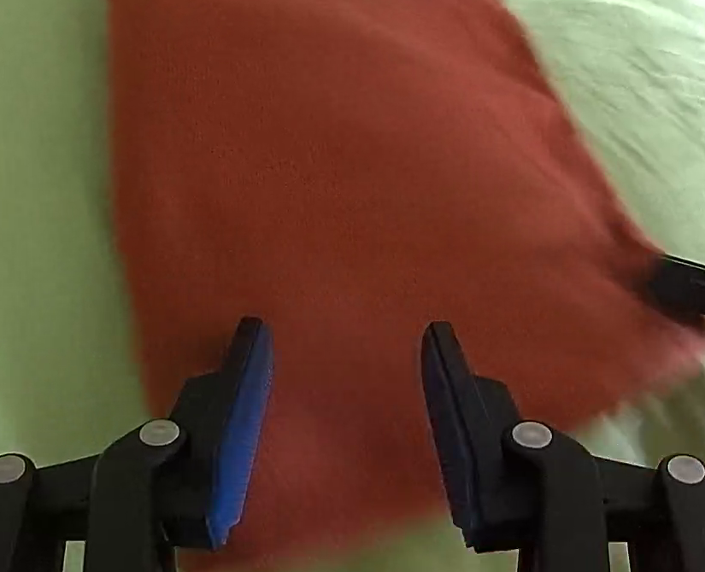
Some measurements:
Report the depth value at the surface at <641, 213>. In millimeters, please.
about 303 mm

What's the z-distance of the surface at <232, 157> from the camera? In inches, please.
about 6.7 in

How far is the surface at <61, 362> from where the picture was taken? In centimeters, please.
about 14.4 cm

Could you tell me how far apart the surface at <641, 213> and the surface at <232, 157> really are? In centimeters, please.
about 26.5 cm

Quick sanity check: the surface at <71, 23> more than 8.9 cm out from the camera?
yes

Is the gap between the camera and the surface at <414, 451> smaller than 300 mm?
yes

